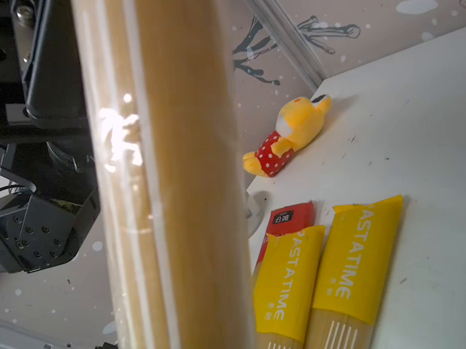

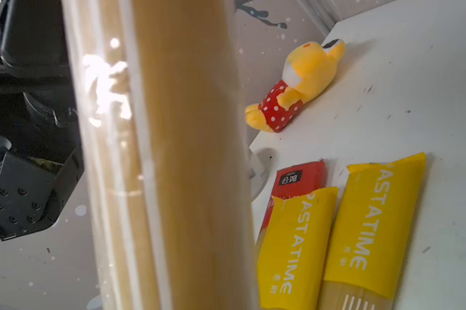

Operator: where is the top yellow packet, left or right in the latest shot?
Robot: right
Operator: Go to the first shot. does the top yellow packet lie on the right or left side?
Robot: right
